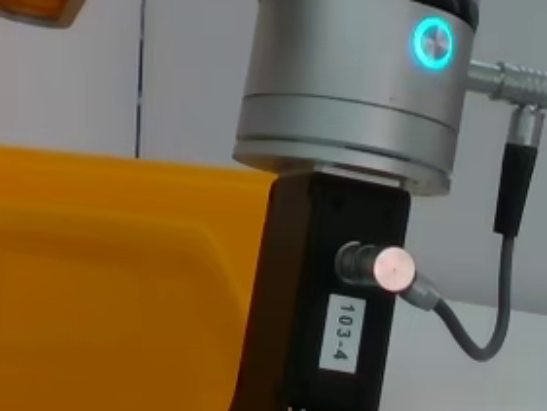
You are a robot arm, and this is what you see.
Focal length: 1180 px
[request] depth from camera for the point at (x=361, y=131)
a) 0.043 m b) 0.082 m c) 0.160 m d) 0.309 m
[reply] d
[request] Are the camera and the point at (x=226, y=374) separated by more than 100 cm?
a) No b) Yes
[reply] a
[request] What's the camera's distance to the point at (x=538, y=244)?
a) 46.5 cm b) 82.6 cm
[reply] b
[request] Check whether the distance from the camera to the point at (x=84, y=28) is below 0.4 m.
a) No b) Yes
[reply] a
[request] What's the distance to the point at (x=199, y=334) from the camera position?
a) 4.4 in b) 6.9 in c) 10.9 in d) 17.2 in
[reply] d
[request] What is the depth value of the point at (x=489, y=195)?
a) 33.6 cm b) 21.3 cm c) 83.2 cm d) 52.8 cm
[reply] c
